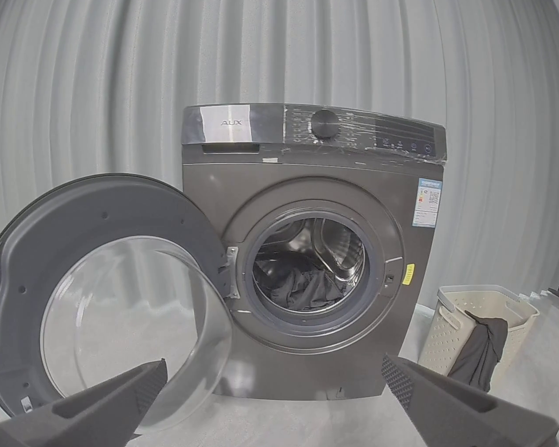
<question>From the camera's point of view, how much farther is pixel (468, 274) than pixel (78, 307)? (Unit: inches) Roughly is fine. Leave out the unit.</question>
<answer>36</answer>
<question>Range to pixel (177, 102)? (Unit: inches) Roughly is fine. Leave out the unit.</question>
<answer>35</answer>
<question>I'm trying to figure out how much farther back pixel (471, 170) is than pixel (396, 226). Any idea? (Unit: inches) Roughly is fine. Leave out the unit.</question>
<answer>20</answer>
